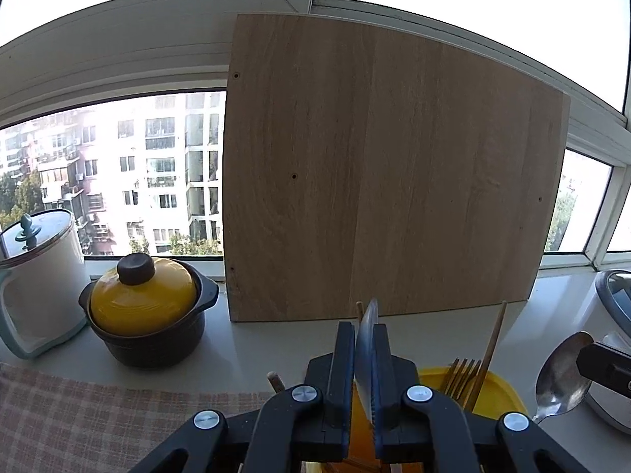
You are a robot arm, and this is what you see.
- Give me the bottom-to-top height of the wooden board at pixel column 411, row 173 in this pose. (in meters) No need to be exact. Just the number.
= 0.39
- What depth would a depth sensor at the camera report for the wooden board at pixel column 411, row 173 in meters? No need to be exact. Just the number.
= 0.40
